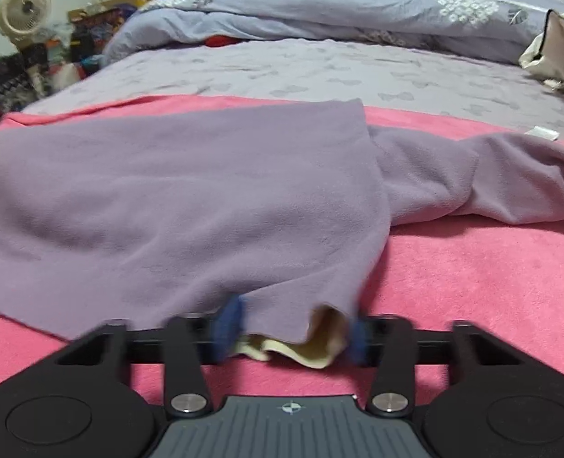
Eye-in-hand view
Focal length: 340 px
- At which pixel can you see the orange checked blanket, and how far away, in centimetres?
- No orange checked blanket in view, so I can't say.
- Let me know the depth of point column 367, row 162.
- 21.8 centimetres
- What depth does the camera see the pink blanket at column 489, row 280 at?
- 16.9 centimetres
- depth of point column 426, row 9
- 70.9 centimetres
